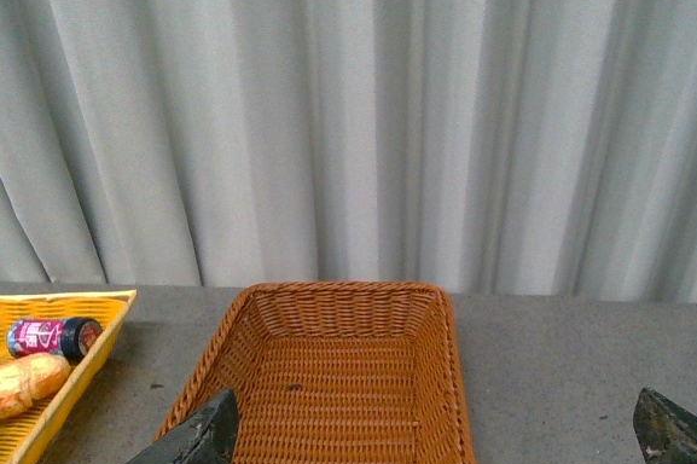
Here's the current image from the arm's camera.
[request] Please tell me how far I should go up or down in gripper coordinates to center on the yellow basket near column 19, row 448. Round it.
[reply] 23 cm down
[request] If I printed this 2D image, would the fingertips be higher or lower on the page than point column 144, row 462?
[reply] higher
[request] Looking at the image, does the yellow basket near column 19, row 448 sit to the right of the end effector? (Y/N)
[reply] N
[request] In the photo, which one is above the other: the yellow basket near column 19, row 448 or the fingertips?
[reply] the fingertips
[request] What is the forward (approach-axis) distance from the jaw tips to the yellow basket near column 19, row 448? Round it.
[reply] 19 cm
